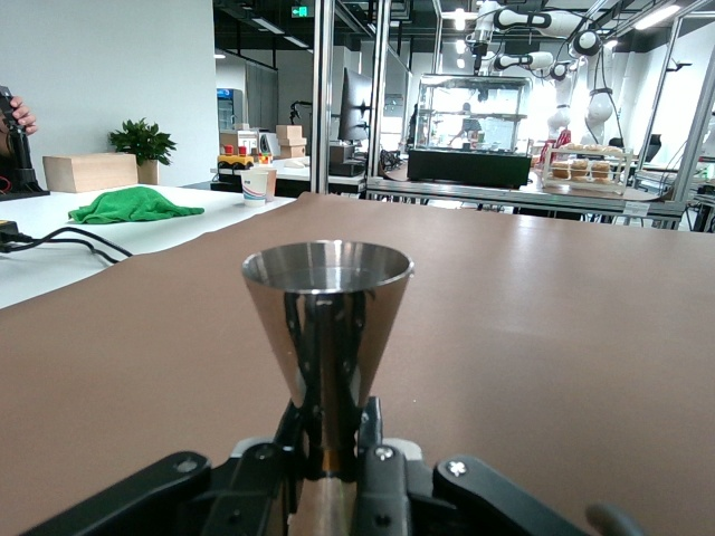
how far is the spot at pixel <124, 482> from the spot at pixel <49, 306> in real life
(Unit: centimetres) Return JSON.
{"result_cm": 43.4}

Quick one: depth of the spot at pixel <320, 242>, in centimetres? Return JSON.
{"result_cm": 15.0}

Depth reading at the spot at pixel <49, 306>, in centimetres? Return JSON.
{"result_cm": 44.6}

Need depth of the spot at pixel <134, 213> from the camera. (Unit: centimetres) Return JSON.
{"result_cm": 87.5}

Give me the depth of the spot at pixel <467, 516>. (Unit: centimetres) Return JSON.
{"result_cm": 10.1}

